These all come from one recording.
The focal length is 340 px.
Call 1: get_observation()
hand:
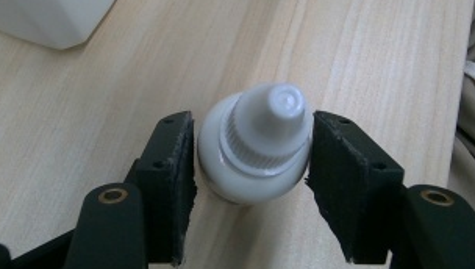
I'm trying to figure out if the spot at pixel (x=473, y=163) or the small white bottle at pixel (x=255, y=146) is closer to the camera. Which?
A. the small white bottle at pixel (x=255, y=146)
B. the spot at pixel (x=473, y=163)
A
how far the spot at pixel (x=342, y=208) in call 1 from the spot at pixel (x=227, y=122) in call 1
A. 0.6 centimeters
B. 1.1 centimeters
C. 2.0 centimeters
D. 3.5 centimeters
D
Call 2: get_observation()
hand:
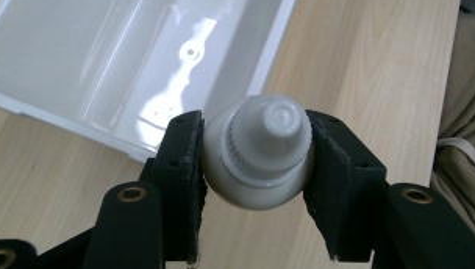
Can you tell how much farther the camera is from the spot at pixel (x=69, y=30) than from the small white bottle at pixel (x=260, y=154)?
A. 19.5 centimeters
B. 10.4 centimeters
A
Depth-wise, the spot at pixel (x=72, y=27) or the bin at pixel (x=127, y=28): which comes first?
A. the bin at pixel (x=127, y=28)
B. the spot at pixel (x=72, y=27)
B
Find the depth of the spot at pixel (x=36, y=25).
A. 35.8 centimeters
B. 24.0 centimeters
B
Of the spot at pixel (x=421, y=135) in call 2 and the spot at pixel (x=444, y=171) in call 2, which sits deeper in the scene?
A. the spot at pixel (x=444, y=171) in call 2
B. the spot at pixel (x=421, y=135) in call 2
A
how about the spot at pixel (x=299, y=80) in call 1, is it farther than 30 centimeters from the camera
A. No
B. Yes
A
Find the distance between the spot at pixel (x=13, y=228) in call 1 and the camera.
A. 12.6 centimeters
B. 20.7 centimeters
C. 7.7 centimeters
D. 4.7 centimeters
A
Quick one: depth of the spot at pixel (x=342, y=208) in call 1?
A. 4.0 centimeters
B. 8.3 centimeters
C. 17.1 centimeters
B
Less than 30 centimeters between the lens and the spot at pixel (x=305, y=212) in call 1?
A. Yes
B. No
A
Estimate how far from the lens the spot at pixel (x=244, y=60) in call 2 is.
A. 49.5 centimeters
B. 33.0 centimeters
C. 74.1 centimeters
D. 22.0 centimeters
B
